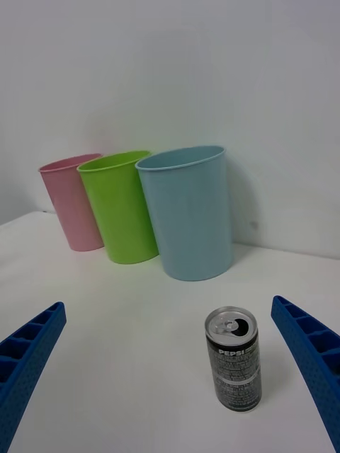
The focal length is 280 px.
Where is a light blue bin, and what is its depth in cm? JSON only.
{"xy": [188, 202], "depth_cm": 45.8}
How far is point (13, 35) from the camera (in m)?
0.754
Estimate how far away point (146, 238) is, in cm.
61.2
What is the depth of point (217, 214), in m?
0.483
